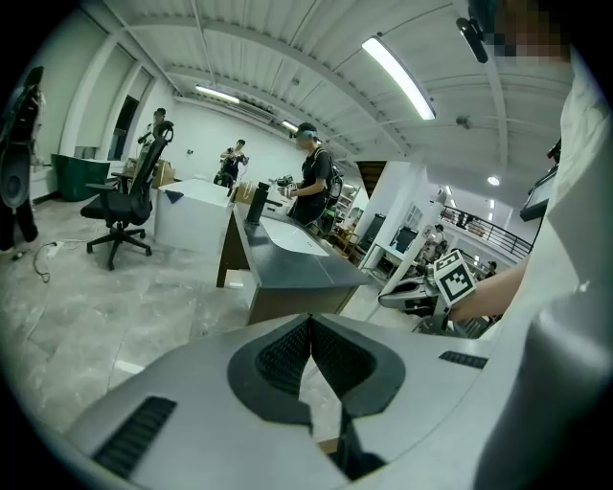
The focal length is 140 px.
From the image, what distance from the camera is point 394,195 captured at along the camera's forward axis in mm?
2956

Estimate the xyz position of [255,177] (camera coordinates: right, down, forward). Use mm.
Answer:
(-1630, -2086, 4163)

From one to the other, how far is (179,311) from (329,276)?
3.307ft

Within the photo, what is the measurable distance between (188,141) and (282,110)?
9.232 feet

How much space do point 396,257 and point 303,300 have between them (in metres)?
2.290

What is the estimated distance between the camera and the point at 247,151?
3730 millimetres

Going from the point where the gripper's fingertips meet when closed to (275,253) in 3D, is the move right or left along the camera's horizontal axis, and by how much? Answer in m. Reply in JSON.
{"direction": "left", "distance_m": 0.106}

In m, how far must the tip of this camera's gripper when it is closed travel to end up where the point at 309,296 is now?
0.377

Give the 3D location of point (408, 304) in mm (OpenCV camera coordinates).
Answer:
(205, 124, 247)

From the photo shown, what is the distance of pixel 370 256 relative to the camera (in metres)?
2.633

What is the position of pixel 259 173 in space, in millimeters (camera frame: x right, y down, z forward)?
(-1509, -2205, 4154)

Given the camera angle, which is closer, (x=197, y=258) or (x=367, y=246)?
(x=197, y=258)

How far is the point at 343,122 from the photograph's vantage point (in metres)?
2.638

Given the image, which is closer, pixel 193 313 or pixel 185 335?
pixel 185 335

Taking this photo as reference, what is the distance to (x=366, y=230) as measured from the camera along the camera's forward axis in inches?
130.32

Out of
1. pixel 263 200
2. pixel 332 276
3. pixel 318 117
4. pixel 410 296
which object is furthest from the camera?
pixel 318 117

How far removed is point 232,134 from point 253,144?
0.699m

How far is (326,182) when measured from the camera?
1.327 metres

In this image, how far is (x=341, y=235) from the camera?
134.80 inches

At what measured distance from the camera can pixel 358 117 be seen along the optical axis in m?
2.206

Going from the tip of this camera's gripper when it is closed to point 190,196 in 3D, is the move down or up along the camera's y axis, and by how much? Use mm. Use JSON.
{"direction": "up", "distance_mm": 493}

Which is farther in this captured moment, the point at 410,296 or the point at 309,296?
the point at 309,296

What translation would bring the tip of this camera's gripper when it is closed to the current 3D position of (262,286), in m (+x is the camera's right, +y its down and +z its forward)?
(-0.097, 0.032, 0.168)

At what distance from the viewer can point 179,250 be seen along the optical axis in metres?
1.199

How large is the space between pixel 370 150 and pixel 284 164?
8.546ft

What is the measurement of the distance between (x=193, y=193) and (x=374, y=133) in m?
3.434

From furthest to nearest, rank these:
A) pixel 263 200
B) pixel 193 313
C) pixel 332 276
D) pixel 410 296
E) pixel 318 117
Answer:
pixel 318 117, pixel 193 313, pixel 263 200, pixel 332 276, pixel 410 296
